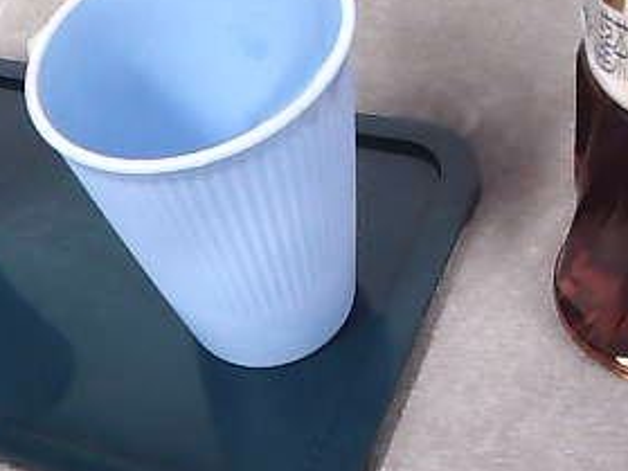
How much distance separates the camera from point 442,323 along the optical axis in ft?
1.060

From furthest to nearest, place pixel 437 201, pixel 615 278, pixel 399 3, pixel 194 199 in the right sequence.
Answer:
1. pixel 399 3
2. pixel 437 201
3. pixel 615 278
4. pixel 194 199

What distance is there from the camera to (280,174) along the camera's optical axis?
9.57 inches

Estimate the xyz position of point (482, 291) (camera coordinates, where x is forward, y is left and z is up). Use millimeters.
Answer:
(329, -52, -18)

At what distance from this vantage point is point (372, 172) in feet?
1.182

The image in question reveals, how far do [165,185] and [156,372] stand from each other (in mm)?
105

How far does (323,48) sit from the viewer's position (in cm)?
26.6

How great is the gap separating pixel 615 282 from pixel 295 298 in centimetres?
8.3

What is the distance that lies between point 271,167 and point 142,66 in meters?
0.073

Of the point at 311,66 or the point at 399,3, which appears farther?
the point at 399,3

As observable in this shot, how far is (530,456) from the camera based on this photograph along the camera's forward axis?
0.292m

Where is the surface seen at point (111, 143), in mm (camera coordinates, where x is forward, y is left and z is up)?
(283, 56, 26)

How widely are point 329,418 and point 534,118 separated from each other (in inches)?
5.26

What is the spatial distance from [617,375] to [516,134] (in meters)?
0.098

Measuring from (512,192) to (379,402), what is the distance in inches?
3.60

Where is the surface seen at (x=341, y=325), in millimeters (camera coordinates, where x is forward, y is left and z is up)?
(320, -9, -28)

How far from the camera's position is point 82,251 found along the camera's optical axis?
357 mm

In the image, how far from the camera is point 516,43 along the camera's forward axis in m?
0.391

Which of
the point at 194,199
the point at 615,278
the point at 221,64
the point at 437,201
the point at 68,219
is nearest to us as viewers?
the point at 194,199

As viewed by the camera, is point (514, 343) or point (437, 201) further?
point (437, 201)

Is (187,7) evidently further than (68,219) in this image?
No

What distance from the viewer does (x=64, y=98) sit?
261mm

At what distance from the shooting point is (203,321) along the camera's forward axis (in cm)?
29.7
